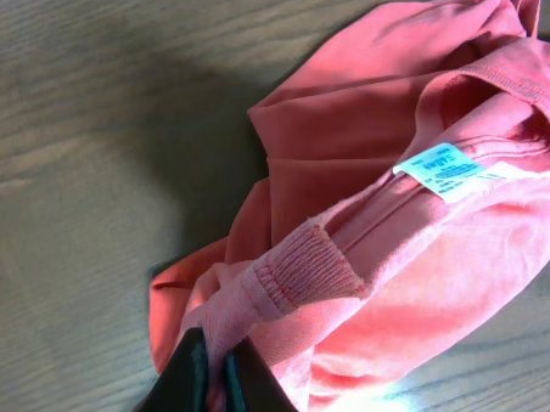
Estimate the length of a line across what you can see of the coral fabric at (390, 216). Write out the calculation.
Physical size ≈ 20.7 cm
Opposite edges: (277, 87), (482, 321)
Size in pixels = √((482 − 277)² + (321 − 87)²) = 311 px
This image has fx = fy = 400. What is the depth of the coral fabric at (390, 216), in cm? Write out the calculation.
Depth = focal length × physical size / size in pixels = 400 × 20.7 / 311 = 26.6 cm
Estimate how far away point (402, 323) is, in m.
0.251
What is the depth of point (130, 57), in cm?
29.4
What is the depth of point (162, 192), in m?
0.288
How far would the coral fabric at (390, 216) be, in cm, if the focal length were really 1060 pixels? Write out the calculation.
Depth = focal length × physical size / size in pixels = 1060 × 20.7 / 311 = 70.6 cm
